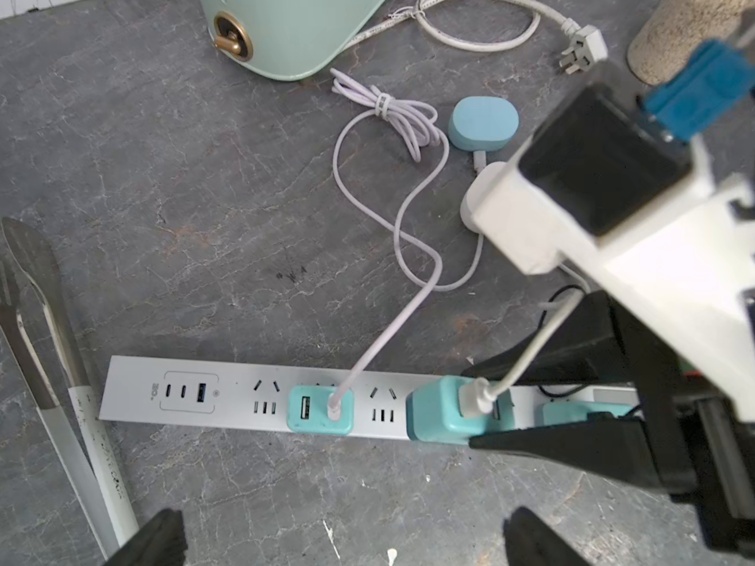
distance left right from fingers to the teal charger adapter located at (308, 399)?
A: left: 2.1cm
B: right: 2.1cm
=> A
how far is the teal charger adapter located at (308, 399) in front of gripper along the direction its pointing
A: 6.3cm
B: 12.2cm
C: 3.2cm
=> B
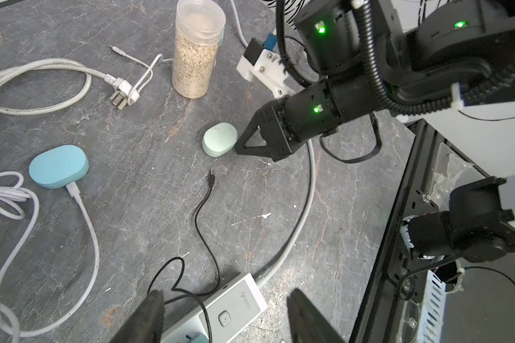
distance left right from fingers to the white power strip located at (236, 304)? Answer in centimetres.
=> Right: 1.4cm.
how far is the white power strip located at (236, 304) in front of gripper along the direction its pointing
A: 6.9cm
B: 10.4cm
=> B
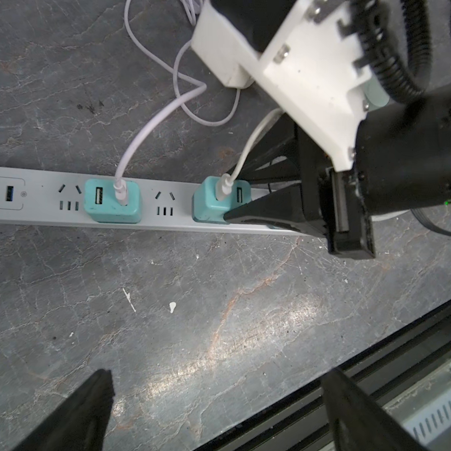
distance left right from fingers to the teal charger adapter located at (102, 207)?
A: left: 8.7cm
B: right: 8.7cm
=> A
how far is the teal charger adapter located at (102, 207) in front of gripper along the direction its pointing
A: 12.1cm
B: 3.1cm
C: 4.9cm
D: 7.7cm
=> A
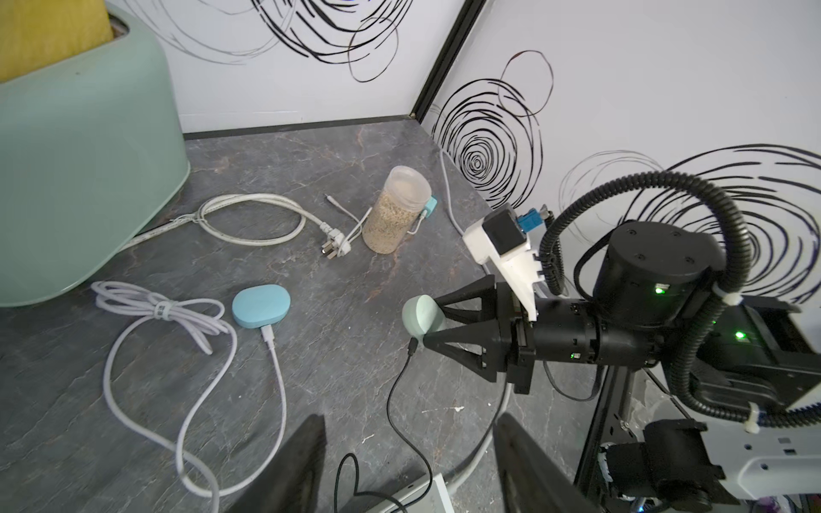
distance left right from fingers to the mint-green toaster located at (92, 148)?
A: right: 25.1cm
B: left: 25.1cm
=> B
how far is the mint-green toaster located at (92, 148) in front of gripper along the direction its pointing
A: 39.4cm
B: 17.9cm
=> B
